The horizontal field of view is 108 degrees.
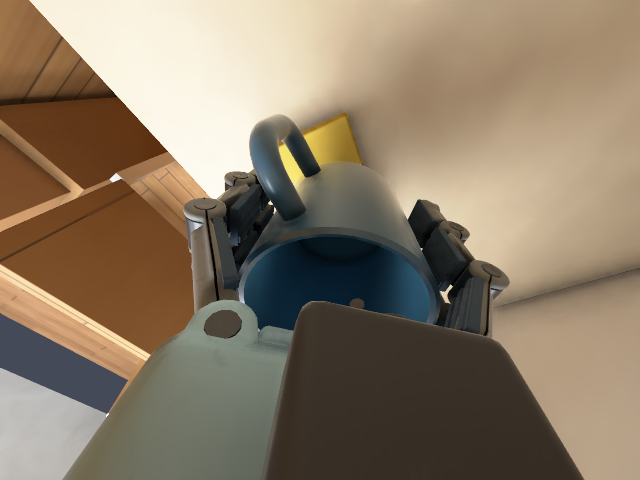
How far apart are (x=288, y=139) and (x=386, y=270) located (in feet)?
0.338

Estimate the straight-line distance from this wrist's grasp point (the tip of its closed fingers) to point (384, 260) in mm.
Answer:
46

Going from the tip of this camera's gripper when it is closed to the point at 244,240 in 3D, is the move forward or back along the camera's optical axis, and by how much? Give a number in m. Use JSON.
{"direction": "back", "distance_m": 0.026}

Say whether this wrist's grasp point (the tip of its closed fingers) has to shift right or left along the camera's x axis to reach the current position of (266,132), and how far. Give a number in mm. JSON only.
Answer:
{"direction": "left", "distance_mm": 32}

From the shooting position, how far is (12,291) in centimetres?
193.1

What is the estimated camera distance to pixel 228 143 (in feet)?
0.757

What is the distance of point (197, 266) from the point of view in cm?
7.2

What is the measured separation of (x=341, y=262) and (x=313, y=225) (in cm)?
11.7

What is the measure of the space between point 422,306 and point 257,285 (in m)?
0.082

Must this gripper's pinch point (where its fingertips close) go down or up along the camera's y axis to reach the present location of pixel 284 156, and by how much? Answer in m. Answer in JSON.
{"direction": "up", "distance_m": 0.063}

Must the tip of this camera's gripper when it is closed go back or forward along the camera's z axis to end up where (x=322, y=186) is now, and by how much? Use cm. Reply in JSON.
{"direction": "back", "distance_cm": 3.3}

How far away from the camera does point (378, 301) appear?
149 mm

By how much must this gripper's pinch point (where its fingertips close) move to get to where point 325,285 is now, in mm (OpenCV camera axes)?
(-8, 44, 25)

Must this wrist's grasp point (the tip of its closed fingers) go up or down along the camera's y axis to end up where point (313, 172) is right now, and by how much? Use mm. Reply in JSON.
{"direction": "up", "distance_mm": 30}

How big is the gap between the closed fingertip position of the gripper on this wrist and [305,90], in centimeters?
13.1

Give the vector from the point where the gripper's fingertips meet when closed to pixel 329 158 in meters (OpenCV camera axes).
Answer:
(-0.004, -0.060, 0.054)

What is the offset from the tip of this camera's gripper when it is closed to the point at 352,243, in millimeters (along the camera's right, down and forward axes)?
(13, 13, 36)

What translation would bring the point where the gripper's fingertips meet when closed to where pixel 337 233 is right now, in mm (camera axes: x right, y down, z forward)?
(-6, 8, -68)

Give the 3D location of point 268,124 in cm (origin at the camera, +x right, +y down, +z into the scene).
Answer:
(-2.0, -4.4, 8.9)

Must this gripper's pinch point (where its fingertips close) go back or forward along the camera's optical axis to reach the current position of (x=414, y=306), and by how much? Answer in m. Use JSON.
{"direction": "back", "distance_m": 0.032}
